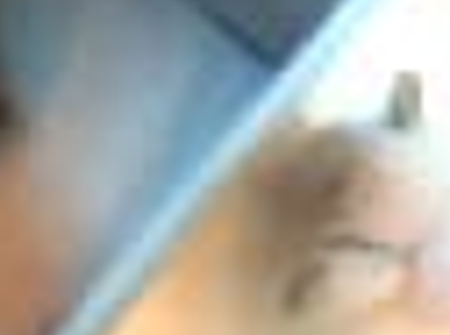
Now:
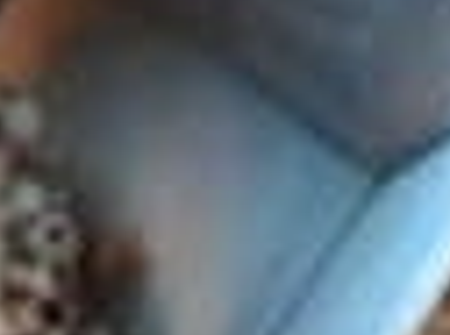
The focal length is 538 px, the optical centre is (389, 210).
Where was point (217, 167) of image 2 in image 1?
[106, 46]
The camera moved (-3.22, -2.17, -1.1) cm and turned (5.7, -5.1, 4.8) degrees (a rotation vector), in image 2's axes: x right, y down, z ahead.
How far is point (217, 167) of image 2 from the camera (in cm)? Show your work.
Same point in image 1: (106, 46)
Lens distortion: too large to triangulate
Depth ~ 25.2 cm
